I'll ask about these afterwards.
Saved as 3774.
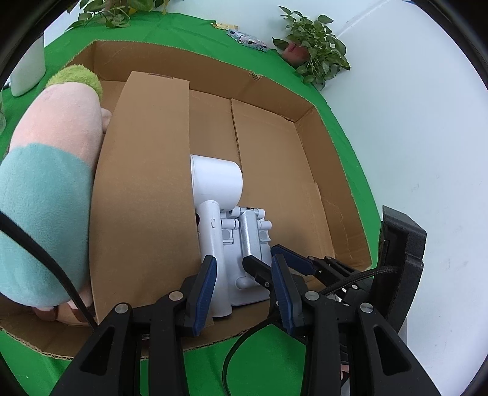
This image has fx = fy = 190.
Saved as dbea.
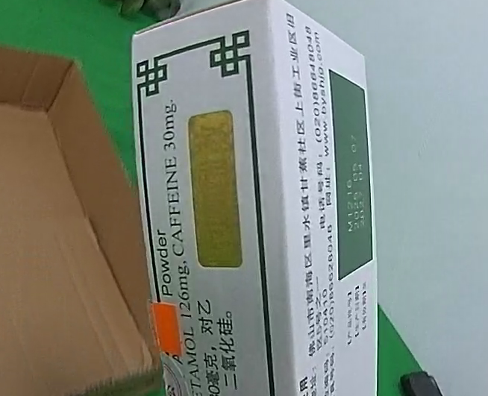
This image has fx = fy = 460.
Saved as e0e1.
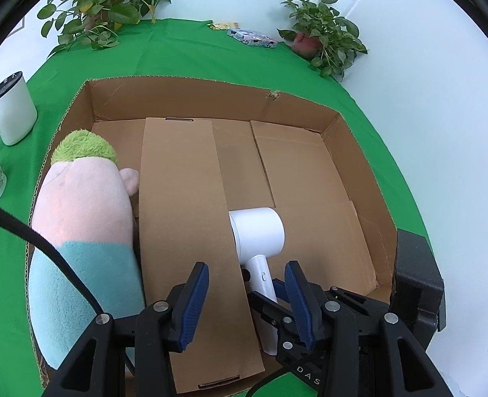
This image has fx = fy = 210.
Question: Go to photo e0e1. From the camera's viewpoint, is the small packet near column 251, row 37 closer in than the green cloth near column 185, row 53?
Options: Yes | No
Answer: No

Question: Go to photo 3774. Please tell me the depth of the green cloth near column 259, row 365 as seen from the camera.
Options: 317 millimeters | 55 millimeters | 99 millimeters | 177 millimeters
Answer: 177 millimeters

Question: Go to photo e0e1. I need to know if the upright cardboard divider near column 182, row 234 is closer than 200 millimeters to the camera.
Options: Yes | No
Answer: Yes

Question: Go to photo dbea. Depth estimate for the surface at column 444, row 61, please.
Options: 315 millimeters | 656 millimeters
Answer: 656 millimeters

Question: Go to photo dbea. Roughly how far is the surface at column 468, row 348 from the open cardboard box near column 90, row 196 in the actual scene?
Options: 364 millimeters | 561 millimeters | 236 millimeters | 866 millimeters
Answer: 561 millimeters

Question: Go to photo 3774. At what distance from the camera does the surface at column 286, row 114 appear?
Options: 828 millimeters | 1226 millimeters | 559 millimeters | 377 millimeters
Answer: 377 millimeters

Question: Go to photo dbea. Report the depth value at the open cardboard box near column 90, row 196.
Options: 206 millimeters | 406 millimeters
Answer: 406 millimeters

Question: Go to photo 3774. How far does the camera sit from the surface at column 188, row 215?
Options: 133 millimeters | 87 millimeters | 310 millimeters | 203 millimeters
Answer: 133 millimeters

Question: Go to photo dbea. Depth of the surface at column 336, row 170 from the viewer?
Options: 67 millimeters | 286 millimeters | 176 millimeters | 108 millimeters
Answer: 108 millimeters

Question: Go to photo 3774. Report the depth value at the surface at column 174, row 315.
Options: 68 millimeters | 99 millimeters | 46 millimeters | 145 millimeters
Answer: 68 millimeters

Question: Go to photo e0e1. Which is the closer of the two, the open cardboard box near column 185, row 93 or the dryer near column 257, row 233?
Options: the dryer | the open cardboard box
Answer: the dryer

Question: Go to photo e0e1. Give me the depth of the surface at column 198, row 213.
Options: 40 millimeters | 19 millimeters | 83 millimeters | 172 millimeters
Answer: 172 millimeters

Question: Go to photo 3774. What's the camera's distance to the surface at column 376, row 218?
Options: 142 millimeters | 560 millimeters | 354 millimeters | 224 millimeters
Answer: 560 millimeters

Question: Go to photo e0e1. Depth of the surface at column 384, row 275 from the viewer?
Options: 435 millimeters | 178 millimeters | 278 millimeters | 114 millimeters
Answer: 278 millimeters

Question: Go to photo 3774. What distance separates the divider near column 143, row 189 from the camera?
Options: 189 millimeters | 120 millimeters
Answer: 120 millimeters

